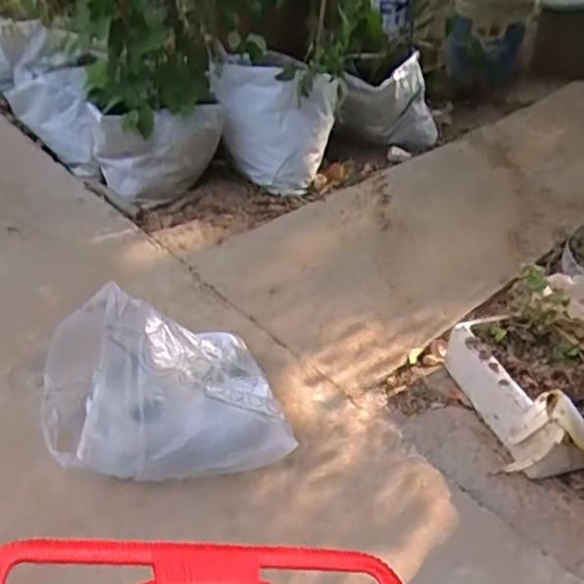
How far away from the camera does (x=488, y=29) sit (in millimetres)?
2237

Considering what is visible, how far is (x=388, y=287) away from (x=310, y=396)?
368mm

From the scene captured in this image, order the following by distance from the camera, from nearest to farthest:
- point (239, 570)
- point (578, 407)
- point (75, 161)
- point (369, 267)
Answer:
point (239, 570) → point (578, 407) → point (369, 267) → point (75, 161)

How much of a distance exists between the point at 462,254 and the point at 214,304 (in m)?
0.635

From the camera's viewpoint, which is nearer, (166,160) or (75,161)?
(166,160)

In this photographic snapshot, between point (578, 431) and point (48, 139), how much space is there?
73.63 inches

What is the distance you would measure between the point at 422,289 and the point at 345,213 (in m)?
0.372

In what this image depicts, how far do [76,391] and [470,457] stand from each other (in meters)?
0.686

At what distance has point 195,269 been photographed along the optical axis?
1410 millimetres

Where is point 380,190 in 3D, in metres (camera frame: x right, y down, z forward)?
(0.250, -0.285, 1.720)

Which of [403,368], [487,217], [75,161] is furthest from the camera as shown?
[75,161]

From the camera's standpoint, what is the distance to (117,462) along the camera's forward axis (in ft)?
3.043

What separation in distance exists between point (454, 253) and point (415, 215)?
0.186 metres

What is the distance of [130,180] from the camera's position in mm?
1700

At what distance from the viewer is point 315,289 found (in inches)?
54.67

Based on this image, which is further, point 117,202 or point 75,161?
point 75,161

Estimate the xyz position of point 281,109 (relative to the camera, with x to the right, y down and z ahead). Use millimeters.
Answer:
(-28, -489, 1636)

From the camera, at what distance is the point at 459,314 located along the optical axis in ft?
4.408

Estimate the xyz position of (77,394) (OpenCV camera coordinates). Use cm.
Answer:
(-36.9, 17.6, 105.3)

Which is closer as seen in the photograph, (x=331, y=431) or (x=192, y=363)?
(x=192, y=363)

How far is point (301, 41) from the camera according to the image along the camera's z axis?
203.0 cm

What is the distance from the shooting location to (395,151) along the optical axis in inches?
75.10

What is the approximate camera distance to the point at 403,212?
5.439 feet
